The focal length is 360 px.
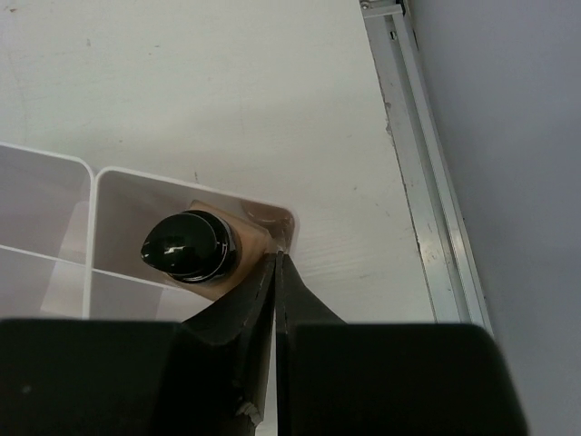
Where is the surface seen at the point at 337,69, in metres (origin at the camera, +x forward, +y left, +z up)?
(0.320, -0.042, 0.139)

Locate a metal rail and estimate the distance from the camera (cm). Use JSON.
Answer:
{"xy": [427, 182], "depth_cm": 32.2}

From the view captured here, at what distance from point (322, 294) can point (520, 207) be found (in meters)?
0.160

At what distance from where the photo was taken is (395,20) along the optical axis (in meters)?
0.351

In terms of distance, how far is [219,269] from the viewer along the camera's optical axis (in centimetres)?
10.8

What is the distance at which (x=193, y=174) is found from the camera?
302 mm

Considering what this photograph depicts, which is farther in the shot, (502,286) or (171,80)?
(171,80)

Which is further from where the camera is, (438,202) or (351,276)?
(438,202)

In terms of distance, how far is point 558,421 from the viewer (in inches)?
9.85

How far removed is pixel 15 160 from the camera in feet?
0.623

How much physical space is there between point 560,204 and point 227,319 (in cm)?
23.5

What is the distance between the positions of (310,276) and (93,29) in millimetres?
301

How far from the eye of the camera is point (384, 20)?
0.349 metres

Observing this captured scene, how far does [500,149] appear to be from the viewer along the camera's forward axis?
268mm

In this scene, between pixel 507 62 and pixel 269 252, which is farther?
pixel 507 62

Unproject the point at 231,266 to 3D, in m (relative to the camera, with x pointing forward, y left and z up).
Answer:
(0.116, 0.019, -0.014)

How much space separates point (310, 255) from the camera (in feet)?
0.951

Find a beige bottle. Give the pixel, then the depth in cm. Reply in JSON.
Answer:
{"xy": [192, 248], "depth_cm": 10.1}

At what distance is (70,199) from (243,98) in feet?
0.547
